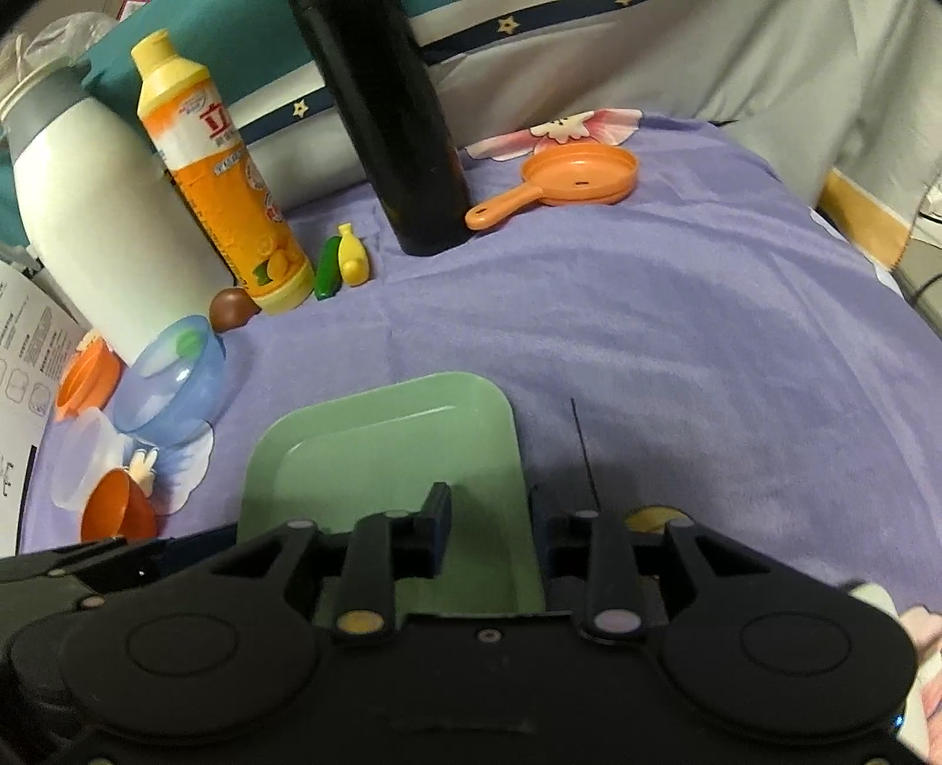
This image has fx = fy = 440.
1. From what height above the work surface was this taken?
It's 172 mm up.
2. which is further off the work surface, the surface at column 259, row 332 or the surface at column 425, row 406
The surface at column 425, row 406 is higher.
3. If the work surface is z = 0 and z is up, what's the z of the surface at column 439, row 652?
Its height is 114 mm.
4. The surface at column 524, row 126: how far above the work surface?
It's 26 mm up.
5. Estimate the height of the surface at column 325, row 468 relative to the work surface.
Its height is 22 mm.
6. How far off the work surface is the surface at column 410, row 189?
It's 50 mm up.
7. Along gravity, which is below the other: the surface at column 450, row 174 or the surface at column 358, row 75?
It's the surface at column 450, row 174.
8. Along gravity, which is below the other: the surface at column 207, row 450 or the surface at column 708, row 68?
The surface at column 207, row 450 is lower.
